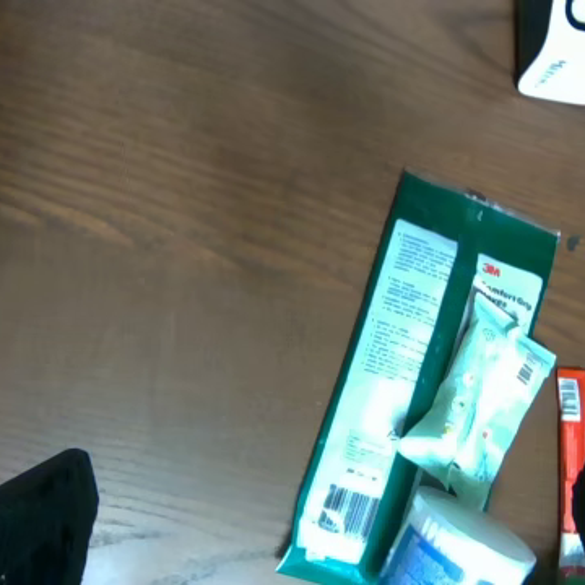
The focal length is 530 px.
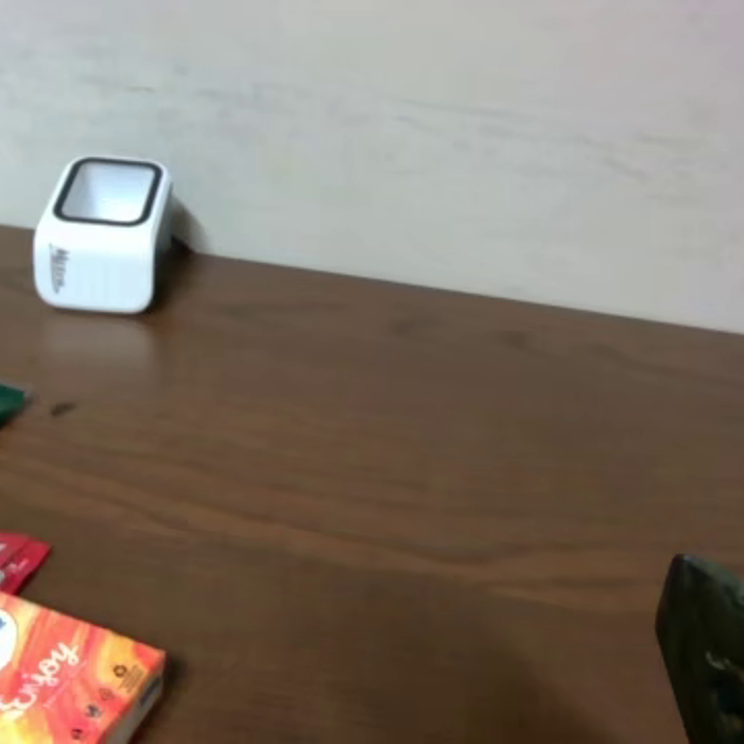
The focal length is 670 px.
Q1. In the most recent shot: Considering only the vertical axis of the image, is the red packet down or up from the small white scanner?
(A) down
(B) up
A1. A

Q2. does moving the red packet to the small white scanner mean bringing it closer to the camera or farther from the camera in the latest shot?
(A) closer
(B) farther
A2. B

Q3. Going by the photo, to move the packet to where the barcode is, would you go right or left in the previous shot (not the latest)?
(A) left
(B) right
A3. A

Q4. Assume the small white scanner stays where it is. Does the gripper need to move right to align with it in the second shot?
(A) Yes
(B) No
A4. B

